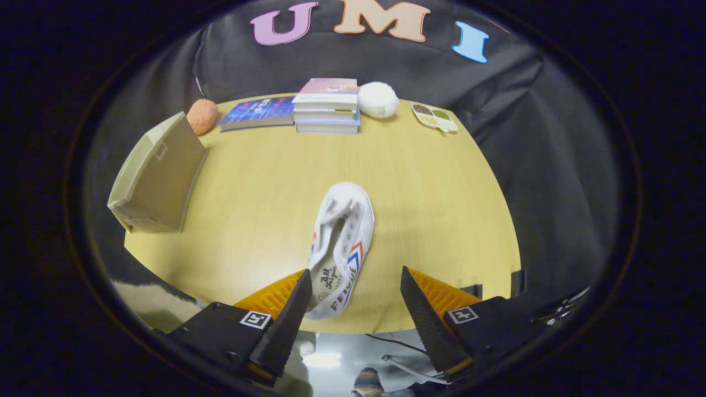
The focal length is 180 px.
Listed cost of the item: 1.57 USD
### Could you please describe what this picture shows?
The picture is a wide-angle view of a light wooden table holding a white shoe, several books, a cardboard-coloured box, two round objects and a small divided item, with gripper fingers in the foreground and coloured letters on a dark backdrop.

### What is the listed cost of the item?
1.57 USD

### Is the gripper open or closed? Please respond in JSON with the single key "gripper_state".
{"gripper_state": "open"}

### What's the camera's distance to the blue book @ (258,113)?
Relative to the camera, the blue book @ (258,113) sits at a depth of 16.4 inches.

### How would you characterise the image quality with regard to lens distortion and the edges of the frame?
Fisheye distortion with dark, vignetted edges

### Is the small divided tray @ (434,117) more distant from the camera than 30 inches?
No.

